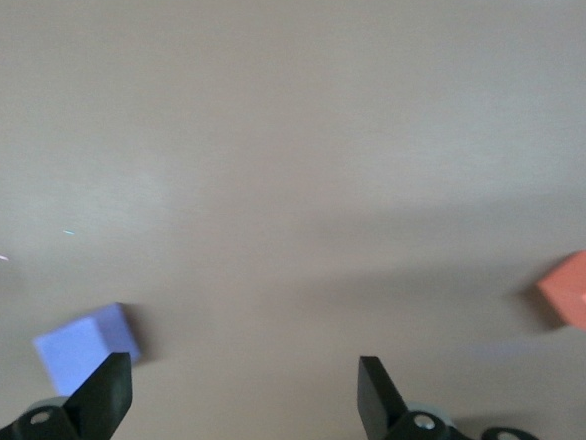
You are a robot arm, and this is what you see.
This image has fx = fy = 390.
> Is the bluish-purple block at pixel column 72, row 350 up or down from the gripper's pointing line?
down
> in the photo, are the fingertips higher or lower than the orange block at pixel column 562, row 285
lower
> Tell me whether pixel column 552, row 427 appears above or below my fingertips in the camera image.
below
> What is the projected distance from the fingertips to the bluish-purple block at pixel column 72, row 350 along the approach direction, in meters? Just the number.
0.188
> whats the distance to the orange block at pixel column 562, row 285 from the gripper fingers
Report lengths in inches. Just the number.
15.1
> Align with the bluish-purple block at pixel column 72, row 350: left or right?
left
